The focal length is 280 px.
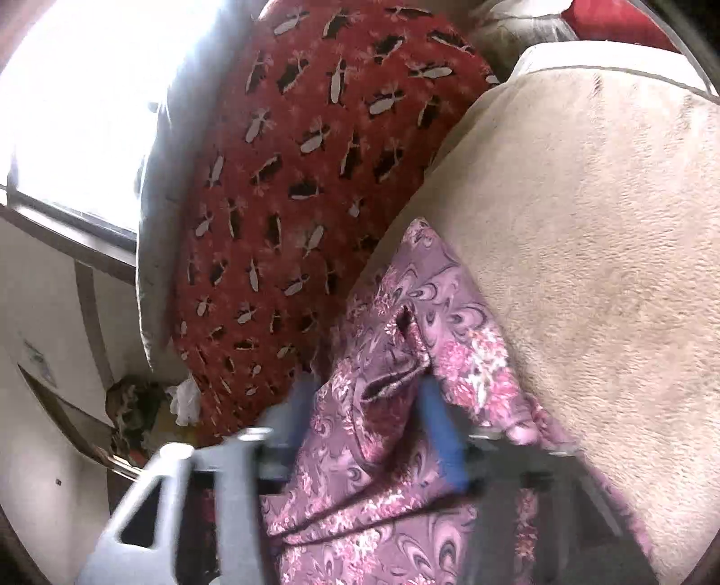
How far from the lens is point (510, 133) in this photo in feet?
0.488

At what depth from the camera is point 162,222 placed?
0.301 metres

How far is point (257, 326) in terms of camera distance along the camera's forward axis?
0.431 meters

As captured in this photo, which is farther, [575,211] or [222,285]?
[222,285]

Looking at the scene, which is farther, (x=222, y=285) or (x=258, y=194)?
(x=222, y=285)

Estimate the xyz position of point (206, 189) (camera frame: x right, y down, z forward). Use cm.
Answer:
(-20.2, -15.0, 29.3)

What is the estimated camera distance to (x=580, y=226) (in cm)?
9.4

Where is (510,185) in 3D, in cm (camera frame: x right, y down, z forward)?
(9.1, -7.4, 14.2)

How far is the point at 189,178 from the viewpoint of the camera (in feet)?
0.921

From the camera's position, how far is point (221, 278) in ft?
1.223

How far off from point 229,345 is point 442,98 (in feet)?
1.639

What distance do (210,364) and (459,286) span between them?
19.64 inches

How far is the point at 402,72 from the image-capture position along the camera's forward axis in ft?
0.748

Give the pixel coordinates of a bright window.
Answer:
(90, 90)

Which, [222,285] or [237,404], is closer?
[222,285]

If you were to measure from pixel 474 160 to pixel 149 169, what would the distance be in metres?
0.378

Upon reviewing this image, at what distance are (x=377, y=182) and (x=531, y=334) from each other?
26.6 cm

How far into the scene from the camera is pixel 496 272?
13.9cm
